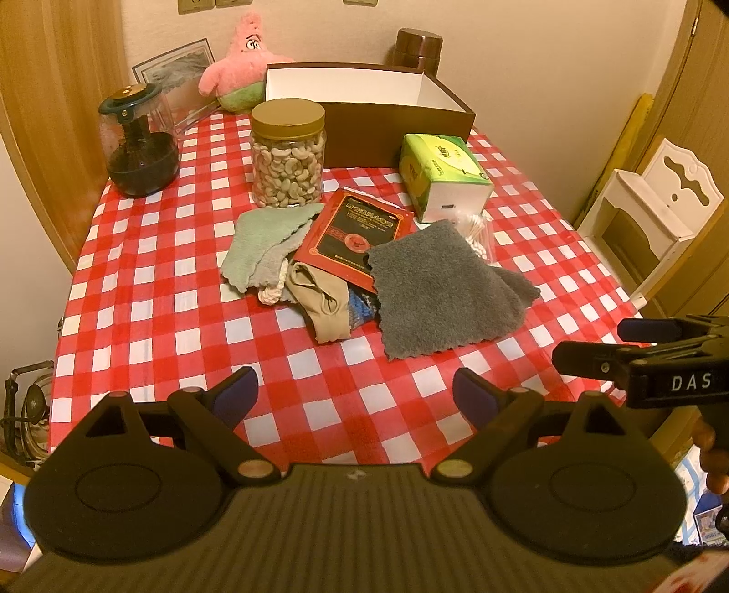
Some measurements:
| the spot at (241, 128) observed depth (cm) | 60.4 |
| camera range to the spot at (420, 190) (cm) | 45.3 |
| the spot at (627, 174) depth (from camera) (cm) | 82.2 |
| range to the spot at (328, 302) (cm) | 33.1 |
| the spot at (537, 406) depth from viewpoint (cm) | 8.2 |
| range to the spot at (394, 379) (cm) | 31.9 |
